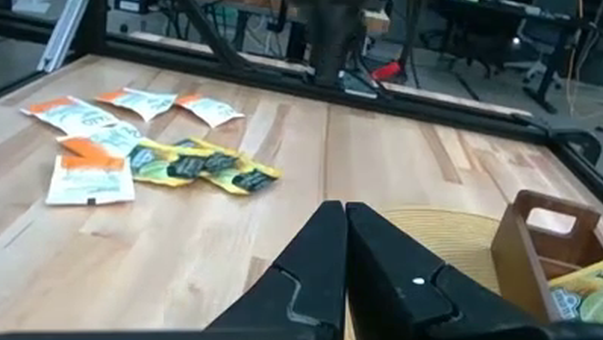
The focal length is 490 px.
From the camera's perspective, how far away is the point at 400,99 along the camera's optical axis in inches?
31.38

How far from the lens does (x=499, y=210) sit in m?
0.539

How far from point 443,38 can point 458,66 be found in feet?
1.393

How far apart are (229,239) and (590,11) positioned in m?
4.174

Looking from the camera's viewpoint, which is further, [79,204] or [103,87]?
[103,87]

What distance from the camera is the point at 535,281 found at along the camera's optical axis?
1.133 feet

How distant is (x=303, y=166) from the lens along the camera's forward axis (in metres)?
0.543

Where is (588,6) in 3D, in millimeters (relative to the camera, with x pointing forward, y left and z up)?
(3651, -2204, 1249)

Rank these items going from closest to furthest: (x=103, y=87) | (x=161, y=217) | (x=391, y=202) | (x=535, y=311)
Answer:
(x=535, y=311)
(x=161, y=217)
(x=391, y=202)
(x=103, y=87)

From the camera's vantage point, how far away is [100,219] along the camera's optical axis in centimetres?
39.2

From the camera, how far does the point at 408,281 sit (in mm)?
70

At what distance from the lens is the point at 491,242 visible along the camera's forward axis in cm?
47.0

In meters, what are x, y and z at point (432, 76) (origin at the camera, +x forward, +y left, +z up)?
(3.601, -0.974, 0.693)

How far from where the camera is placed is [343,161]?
57.5cm

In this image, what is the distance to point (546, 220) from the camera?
0.494 meters

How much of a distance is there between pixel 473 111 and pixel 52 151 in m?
0.628

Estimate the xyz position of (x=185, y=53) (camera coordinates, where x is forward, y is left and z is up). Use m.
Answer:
(0.779, 0.185, 0.186)

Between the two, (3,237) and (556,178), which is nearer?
(3,237)

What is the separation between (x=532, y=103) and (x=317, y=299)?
4.068m

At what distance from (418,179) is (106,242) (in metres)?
0.347

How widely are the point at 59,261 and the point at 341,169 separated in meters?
0.309

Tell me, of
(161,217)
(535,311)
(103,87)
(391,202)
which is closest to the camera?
(535,311)
